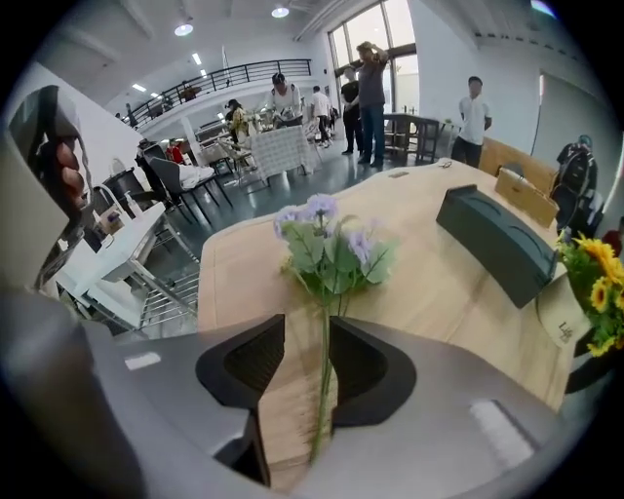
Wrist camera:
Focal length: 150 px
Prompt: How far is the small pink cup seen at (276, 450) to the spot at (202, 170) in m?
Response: Not visible.

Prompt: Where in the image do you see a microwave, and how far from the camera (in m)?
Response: Not in view.

